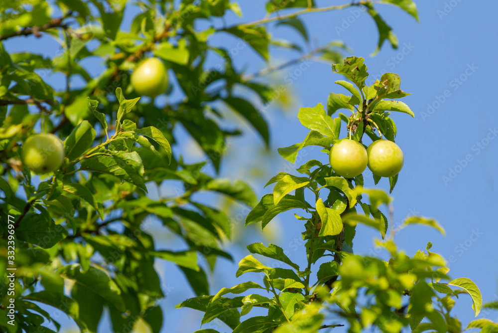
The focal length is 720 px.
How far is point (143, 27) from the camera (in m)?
0.76
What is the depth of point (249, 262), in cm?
45.8
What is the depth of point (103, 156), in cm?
50.1
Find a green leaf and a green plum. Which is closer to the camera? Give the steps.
Green leaf: pixel (95, 283), depth ~ 57.3 cm
Green plum: pixel (43, 153), depth ~ 48.0 cm
Depths: 48.0 < 57.3
Answer: green plum
